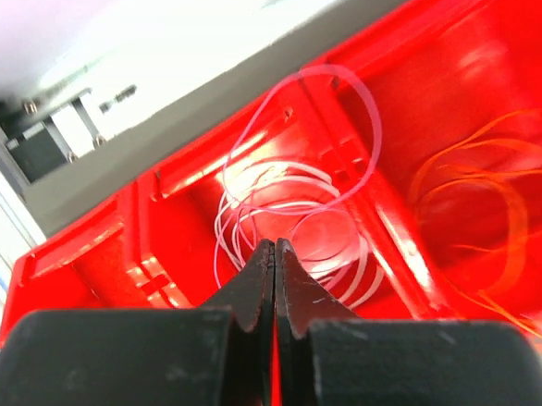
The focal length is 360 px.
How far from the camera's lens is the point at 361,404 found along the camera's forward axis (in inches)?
1.14

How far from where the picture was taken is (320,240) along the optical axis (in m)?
0.263

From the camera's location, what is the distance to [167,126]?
254mm

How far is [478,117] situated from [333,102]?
0.111 meters

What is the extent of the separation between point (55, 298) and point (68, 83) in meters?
0.176

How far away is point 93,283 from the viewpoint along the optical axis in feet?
0.957

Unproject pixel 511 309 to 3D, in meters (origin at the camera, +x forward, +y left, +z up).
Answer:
(0.189, -0.128, -0.057)

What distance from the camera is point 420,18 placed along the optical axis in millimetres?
185

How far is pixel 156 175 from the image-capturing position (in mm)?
229

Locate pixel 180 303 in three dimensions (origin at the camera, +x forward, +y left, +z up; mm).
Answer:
(201, 50, -56)

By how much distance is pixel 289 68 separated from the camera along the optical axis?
233 millimetres

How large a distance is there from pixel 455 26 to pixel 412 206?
115 millimetres

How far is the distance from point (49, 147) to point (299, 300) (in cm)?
28.3

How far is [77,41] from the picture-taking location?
0.277m

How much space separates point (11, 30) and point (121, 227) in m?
0.140

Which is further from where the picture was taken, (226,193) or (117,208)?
(226,193)

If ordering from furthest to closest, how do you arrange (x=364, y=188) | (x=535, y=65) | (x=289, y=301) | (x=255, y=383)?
(x=535, y=65) → (x=364, y=188) → (x=289, y=301) → (x=255, y=383)

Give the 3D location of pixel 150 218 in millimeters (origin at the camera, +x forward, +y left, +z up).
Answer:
(208, 69, -9)

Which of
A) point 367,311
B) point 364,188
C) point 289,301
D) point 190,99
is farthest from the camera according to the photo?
point 367,311

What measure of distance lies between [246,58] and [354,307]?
0.195 metres

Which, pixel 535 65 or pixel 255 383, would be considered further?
pixel 535 65

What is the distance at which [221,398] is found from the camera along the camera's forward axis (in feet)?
0.117

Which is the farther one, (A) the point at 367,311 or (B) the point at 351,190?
(A) the point at 367,311
